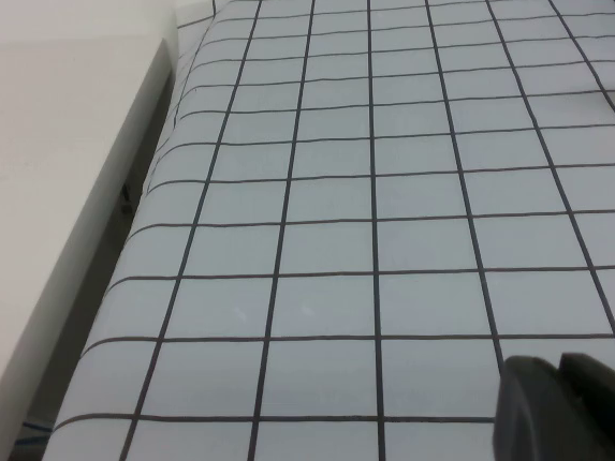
Is the surface at (23,55) nearer to the point the photo was taken from than the surface at (357,266)? (Y/N)
N
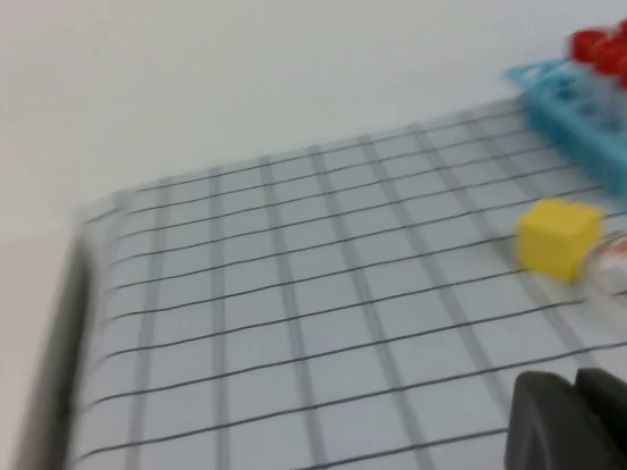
Is the surface at (52,402) nearer to the point the photo was taken from than the surface at (177,127)? (Y/N)
Y
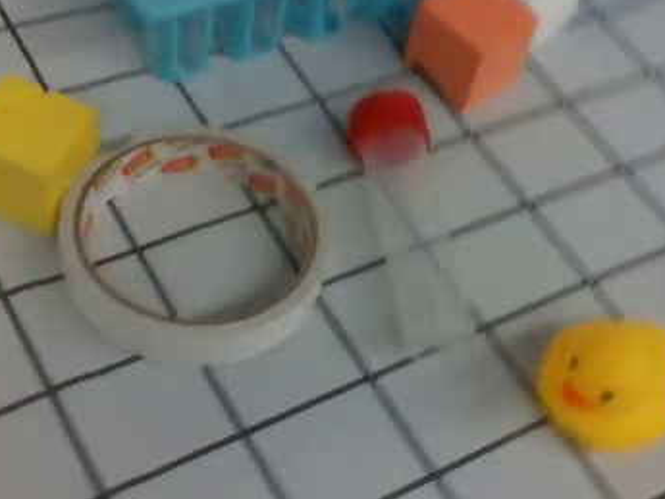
Is the surface at (340,201) nearer to the point the photo was taken from than the surface at (187,446)? (Y/N)
N
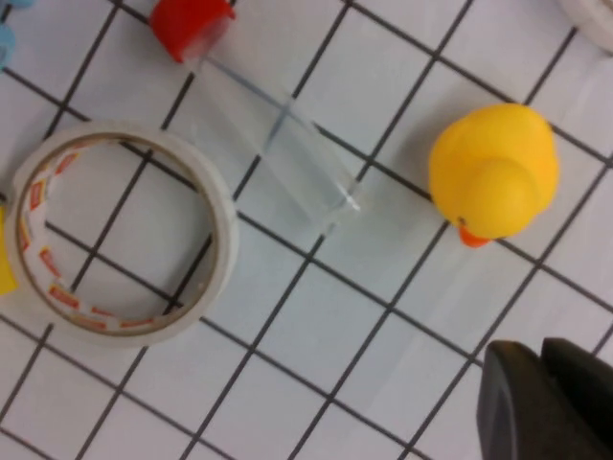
Is the surface at (517,354) nearer to the point the photo was taken from than the surface at (345,284)? (Y/N)
Y
